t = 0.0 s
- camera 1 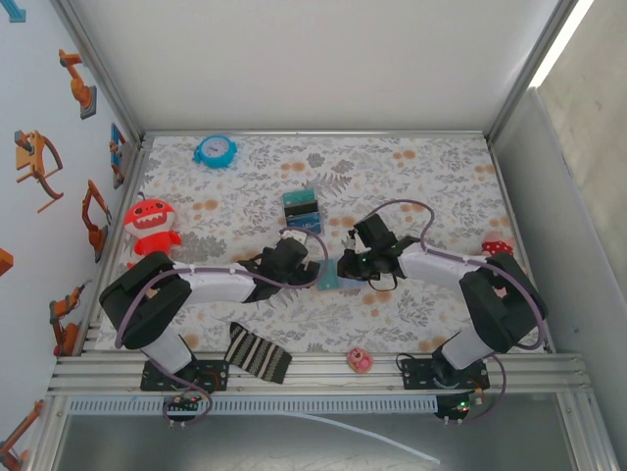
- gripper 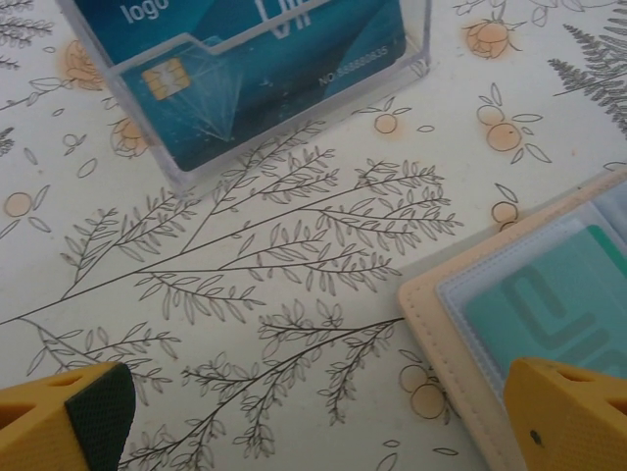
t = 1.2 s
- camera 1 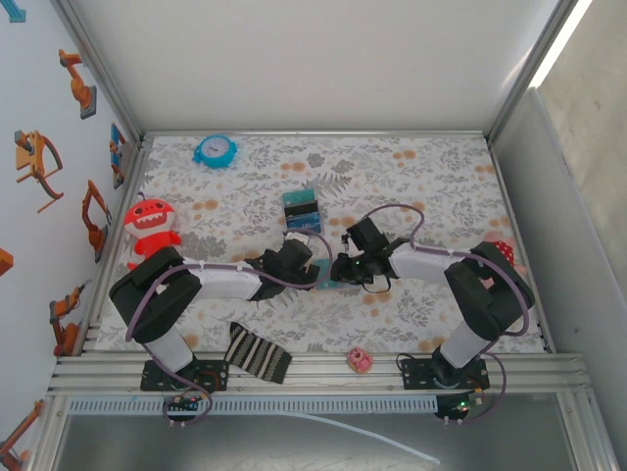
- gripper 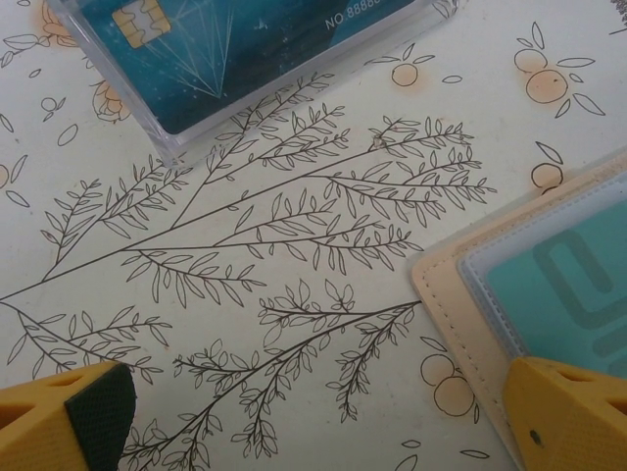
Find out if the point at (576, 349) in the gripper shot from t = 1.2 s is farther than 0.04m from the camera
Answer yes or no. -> Yes
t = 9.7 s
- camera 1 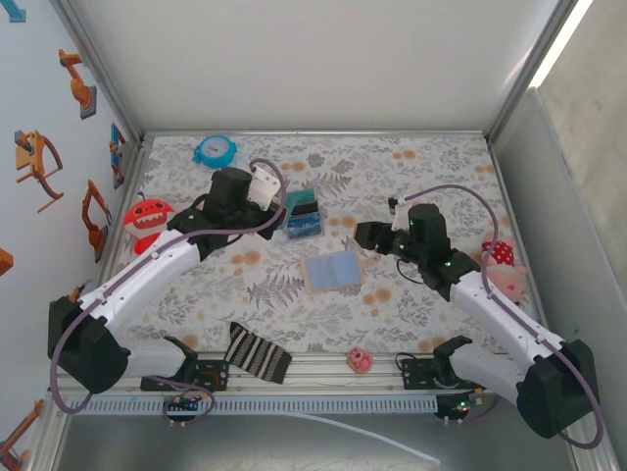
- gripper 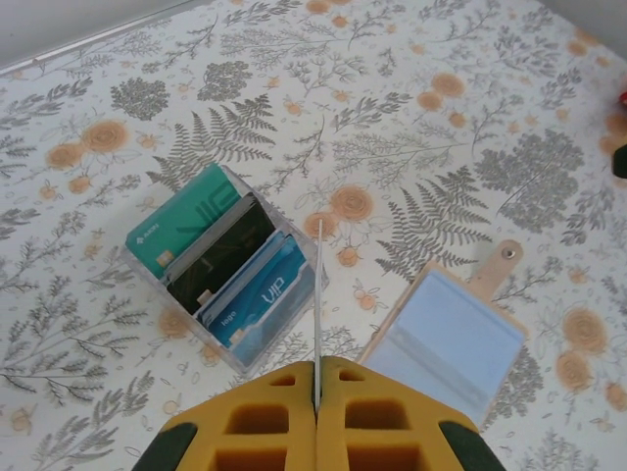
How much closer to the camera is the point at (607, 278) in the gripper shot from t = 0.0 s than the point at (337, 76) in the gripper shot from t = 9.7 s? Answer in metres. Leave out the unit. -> 0.332
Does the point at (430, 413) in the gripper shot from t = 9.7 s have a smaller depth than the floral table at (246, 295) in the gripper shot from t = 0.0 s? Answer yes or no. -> Yes
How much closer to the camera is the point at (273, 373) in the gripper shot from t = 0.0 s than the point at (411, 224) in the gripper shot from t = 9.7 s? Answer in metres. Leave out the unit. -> 0.255
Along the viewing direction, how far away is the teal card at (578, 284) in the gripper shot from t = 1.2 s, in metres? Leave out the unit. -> 0.097
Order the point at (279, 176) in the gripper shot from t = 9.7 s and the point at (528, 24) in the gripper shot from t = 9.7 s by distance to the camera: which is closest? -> point at (279, 176) in the gripper shot from t = 9.7 s
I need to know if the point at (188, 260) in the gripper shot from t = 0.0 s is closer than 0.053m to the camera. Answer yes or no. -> No
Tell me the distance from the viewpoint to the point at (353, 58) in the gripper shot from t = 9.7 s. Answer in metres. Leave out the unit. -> 0.469
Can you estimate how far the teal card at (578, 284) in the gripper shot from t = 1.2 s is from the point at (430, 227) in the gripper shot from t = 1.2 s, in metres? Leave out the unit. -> 0.039
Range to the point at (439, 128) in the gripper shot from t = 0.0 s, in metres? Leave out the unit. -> 0.141
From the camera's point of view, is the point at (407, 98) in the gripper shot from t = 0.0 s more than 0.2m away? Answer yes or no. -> No
